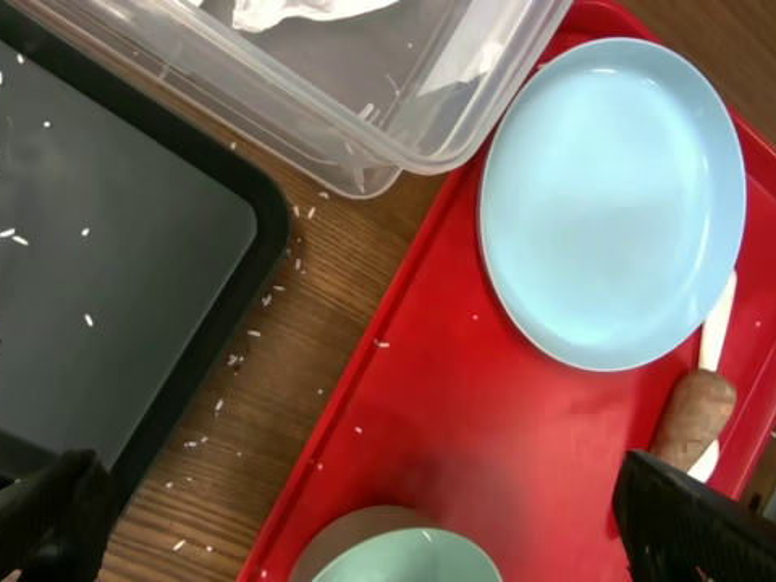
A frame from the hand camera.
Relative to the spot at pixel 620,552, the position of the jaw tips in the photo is higher.
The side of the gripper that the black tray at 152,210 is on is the left.
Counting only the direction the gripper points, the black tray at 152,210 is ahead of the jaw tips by 16 centimeters.
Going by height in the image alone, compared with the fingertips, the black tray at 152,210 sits higher.
